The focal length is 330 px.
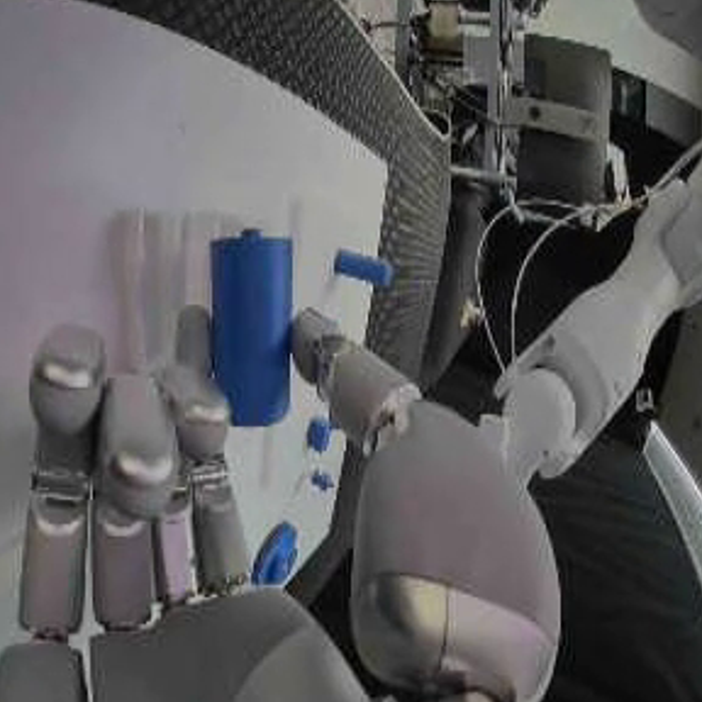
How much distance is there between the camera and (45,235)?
79 millimetres

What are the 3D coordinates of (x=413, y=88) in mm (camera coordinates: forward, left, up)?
(1040, -254, 723)

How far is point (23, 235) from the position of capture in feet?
0.23

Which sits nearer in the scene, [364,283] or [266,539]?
[266,539]

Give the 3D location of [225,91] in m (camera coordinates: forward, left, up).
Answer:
(0.140, 0.056, 0.108)

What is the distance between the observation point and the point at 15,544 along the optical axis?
0.253ft

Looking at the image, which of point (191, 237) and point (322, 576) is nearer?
point (191, 237)

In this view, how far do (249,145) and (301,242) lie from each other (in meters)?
0.07

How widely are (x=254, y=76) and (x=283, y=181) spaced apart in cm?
5.5

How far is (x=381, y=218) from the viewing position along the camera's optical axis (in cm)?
34.4

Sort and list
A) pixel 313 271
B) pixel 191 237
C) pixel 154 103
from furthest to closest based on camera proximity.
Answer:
pixel 313 271, pixel 191 237, pixel 154 103

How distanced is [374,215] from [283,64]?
16.2 centimetres

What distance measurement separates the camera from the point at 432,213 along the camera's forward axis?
0.54m

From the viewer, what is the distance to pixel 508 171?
1129 millimetres

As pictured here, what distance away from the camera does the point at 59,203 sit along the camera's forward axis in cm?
8.2

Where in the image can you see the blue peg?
[252,322]

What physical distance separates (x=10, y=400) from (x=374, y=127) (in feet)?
1.09

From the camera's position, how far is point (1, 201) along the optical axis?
0.203 feet
